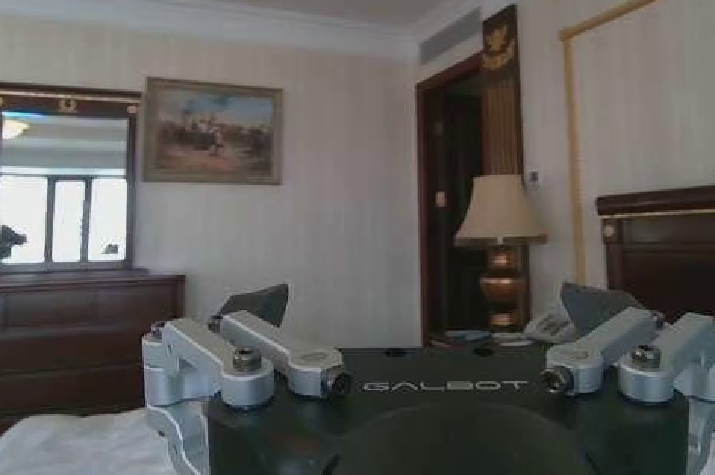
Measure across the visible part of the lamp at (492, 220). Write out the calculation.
Actual size ≈ 58.2 cm
Edges: (475, 178), (522, 290)
Size in the image = √((522 - 475)² + (290 - 178)²) = 121 px
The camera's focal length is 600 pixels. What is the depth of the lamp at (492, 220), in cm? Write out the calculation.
Depth = focal length × actual size / size in the image = 600 × 58.2 / 121 = 288.6 cm
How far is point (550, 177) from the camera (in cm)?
297.1
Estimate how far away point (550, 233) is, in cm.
296.4
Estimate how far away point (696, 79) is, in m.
2.218
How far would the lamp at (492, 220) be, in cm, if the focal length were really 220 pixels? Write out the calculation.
Depth = focal length × actual size / size in the image = 220 × 58.2 / 121 = 105.8 cm
